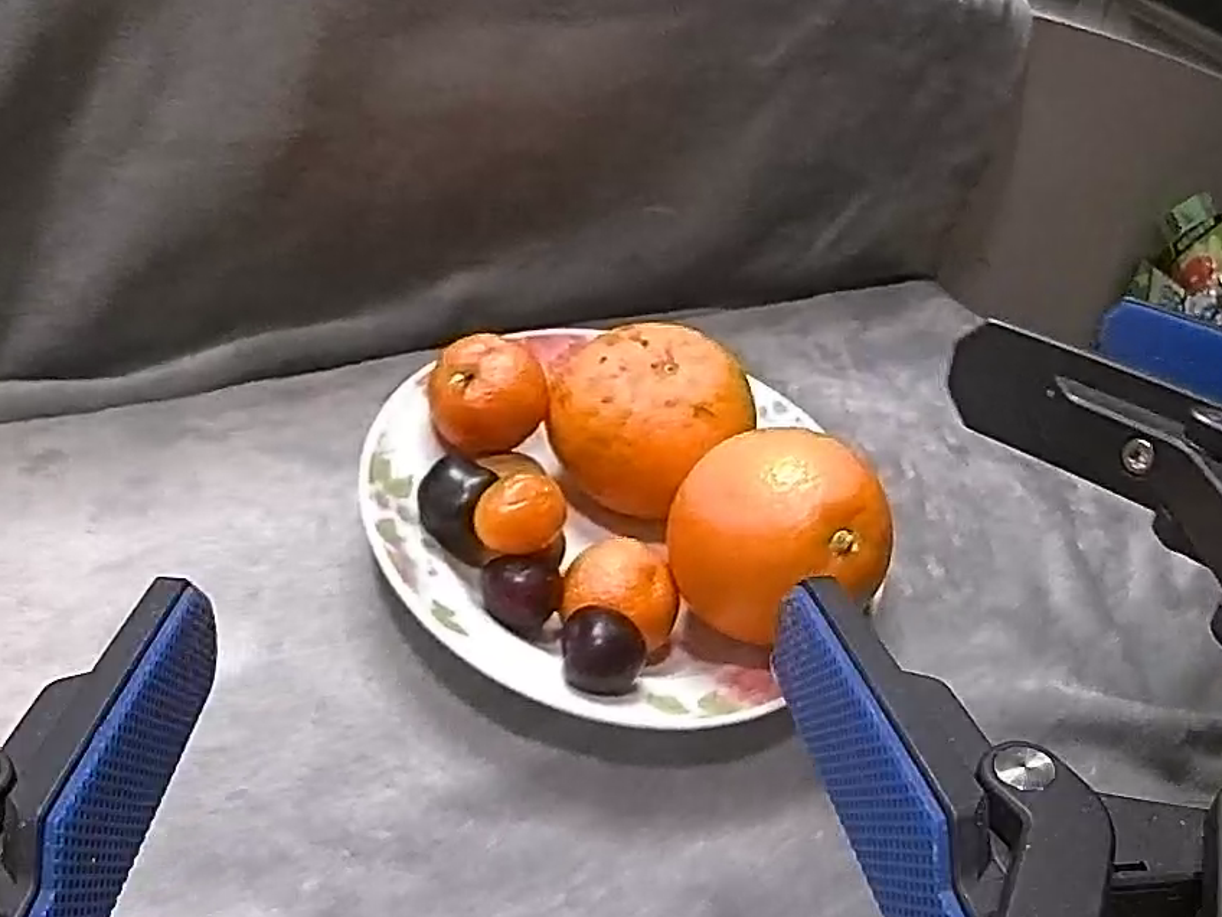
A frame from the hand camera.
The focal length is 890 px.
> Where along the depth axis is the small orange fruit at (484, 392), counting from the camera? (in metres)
0.292 m
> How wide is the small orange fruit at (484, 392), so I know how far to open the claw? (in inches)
1.6 in
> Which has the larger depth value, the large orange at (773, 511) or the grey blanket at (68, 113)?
The grey blanket
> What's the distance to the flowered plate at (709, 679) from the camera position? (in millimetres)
243 mm
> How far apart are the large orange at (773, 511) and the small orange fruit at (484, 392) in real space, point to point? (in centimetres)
10.6 cm
